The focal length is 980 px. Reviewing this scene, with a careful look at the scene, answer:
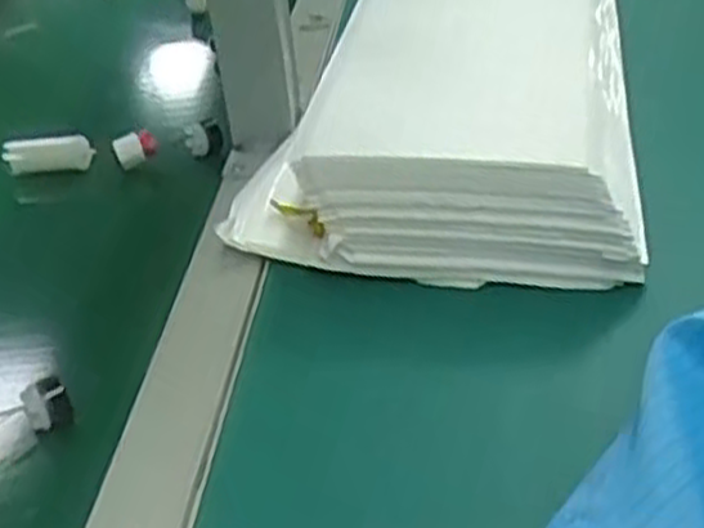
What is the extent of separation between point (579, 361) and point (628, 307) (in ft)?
0.125

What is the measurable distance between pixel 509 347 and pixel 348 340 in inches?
3.01

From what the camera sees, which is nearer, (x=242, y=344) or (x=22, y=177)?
(x=242, y=344)

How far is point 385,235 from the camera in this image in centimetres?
48.3

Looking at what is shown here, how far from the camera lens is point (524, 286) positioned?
483 mm

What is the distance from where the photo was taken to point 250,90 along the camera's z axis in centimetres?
58.3

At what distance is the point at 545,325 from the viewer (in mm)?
478

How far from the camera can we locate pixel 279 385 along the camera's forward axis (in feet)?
1.477

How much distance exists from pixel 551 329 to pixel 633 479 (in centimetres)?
20.8

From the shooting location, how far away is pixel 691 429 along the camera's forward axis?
0.282 m

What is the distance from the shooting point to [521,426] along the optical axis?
457 millimetres

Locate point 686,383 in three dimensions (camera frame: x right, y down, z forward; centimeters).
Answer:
(9.9, 3.5, 29.5)

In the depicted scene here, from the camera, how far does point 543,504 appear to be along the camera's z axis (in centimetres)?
44.6

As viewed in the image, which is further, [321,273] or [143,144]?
[143,144]

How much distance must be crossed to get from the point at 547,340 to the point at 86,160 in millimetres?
313

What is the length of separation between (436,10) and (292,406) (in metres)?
0.342

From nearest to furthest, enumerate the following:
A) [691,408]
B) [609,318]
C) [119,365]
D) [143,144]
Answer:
[691,408]
[609,318]
[143,144]
[119,365]

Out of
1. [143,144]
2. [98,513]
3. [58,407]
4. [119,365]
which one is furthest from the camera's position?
[119,365]

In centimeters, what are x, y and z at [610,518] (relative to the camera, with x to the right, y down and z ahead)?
(7.0, 6.9, 26.9)

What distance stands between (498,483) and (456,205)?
130 mm

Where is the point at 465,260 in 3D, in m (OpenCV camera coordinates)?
(0.055, -0.002, 0.481)

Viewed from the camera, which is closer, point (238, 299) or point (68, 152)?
point (238, 299)

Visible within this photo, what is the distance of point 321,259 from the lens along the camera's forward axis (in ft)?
1.618
